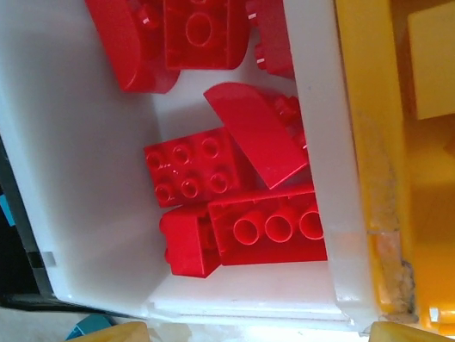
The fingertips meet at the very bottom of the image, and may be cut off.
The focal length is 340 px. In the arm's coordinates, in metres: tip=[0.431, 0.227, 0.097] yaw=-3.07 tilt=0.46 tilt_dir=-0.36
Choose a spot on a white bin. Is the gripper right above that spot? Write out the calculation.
White bin: at (314, 104)
Going straight down, the gripper lands at: (313, 260)
Error right in the picture: about 0.011 m
Error up in the picture: about 0.061 m
Picture right, in the arm's axes = (cos(yaw), sin(yaw)) = (cos(-3.07), sin(-3.07)) = (-0.997, -0.072)
Picture up, in the arm's axes = (-sin(yaw), cos(yaw)) = (0.072, -0.997)
Move = error right * picture right + error up * picture up = 0.011 * (-0.997, -0.072) + 0.061 * (0.072, -0.997) = (-0.007, -0.062) m
Target = tip + move = (0.431, 0.227) + (-0.007, -0.062) = (0.424, 0.165) m
Length of the move = sqrt((-0.007)^2 + (-0.062)^2) = 0.062 m
Lined up (within 0.02 m)? 0.062 >= 0.02, so no
